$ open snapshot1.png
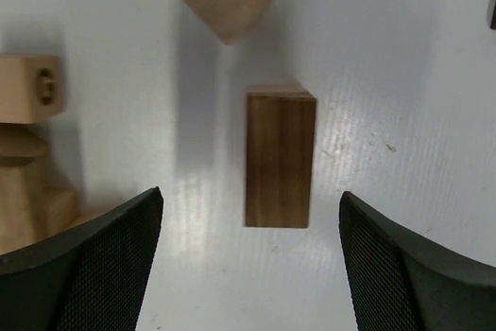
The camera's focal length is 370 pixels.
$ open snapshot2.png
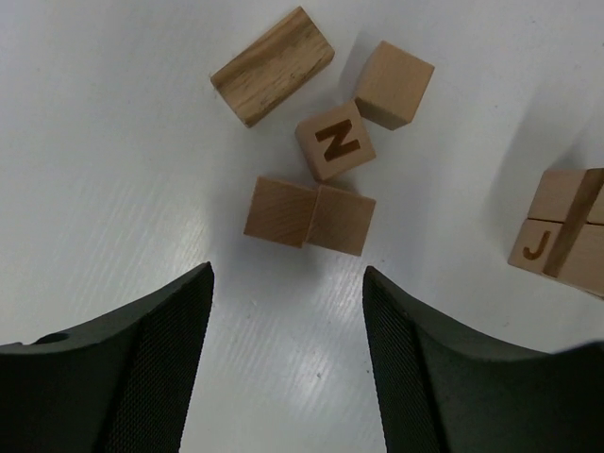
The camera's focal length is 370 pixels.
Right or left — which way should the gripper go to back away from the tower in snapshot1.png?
right
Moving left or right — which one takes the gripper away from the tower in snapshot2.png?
left
